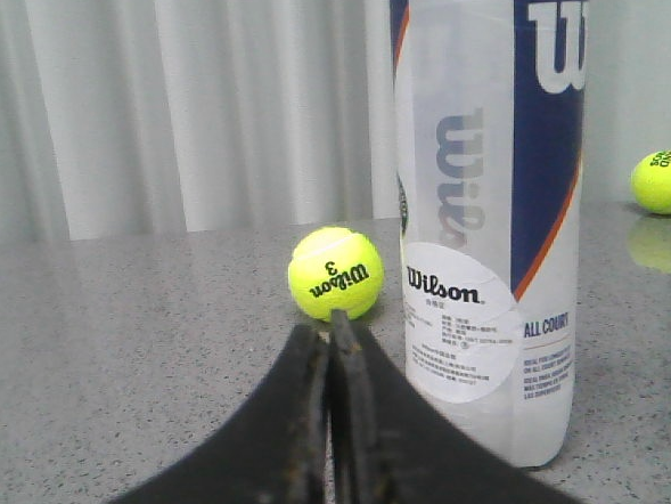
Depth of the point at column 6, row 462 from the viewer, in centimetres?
28.4 cm
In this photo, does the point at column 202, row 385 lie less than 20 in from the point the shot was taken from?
Yes
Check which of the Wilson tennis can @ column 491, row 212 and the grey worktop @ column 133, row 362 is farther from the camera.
The grey worktop
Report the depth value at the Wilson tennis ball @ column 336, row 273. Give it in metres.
0.375 m
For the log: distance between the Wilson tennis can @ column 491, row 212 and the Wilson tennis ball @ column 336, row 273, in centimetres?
17.6 cm
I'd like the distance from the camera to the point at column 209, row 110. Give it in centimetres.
65.0 cm
